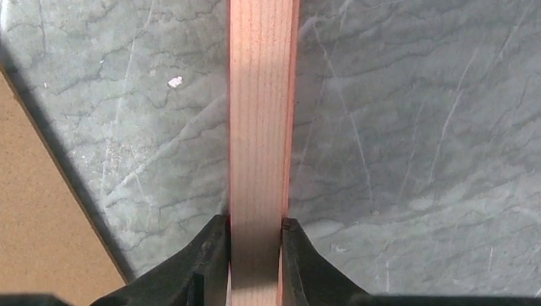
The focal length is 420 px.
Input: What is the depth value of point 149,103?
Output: 13.1 cm
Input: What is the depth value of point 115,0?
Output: 11.9 cm
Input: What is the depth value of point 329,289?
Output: 8.1 cm
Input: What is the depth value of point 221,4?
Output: 12.3 cm
